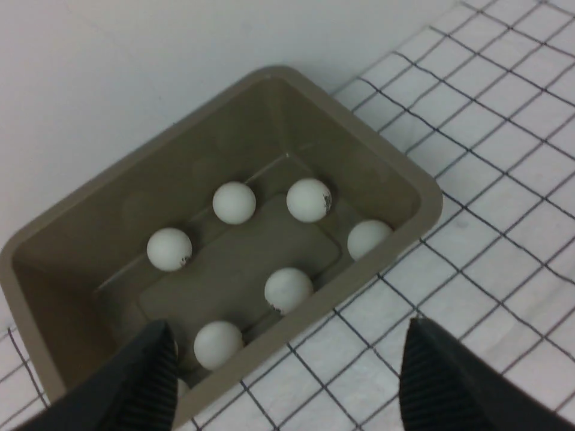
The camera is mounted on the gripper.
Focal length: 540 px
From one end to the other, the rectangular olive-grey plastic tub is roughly 293 mm.
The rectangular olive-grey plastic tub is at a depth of 392 mm.
